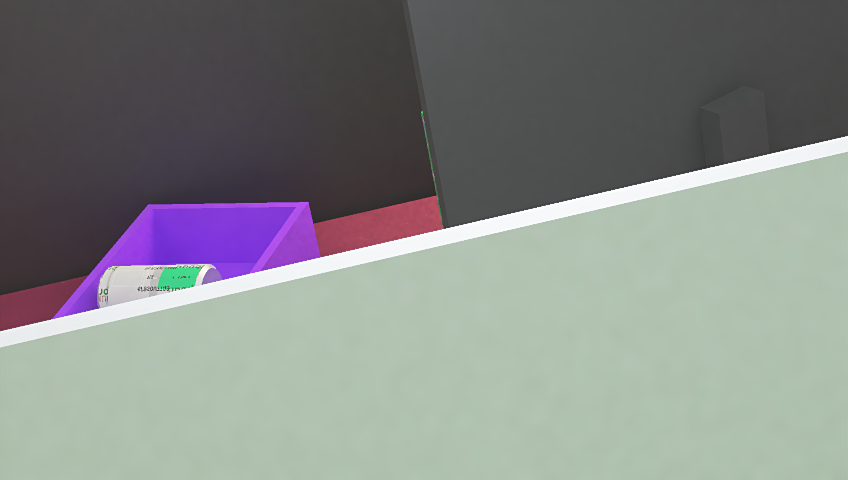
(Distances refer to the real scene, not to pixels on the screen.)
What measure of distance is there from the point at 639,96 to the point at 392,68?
592mm

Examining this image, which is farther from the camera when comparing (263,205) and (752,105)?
(263,205)

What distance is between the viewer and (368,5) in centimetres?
219.6

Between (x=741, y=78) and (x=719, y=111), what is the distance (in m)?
0.055

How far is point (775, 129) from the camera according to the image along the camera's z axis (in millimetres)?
1806

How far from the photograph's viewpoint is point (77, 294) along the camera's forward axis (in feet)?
6.794

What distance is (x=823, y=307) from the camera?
1231 millimetres

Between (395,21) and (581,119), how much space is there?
1.947 feet

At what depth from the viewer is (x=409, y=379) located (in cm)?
120.4

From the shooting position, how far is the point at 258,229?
7.215 feet

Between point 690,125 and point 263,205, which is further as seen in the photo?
point 263,205

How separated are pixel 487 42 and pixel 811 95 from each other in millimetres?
399

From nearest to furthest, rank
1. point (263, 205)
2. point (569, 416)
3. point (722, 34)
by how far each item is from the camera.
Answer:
point (569, 416), point (722, 34), point (263, 205)

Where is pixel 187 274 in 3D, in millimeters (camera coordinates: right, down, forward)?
(-248, 36, 2029)

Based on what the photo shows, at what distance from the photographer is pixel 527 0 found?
1585 mm

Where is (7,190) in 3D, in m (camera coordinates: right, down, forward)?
(-0.477, -0.057, 2.221)

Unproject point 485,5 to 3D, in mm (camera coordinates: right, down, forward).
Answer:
(50, -189, 1561)

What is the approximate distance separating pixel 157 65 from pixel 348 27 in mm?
220

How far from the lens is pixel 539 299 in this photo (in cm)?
119.4

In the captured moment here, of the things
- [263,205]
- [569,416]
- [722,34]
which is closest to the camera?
[569,416]

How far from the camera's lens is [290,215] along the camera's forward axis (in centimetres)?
215.2

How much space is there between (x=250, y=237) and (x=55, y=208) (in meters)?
0.233
